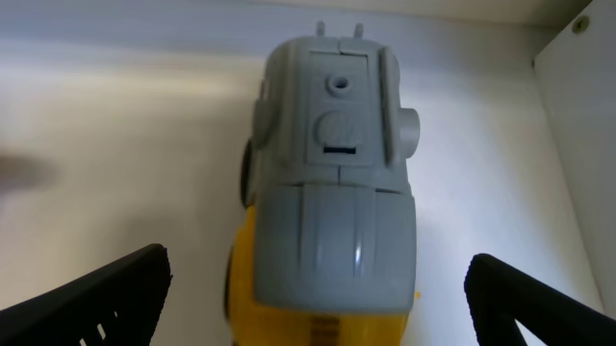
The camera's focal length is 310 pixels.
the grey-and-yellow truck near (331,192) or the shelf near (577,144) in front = the grey-and-yellow truck
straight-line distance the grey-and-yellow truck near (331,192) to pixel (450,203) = 4.0 inches
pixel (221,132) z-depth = 6.3 inches
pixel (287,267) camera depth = 2.8 inches
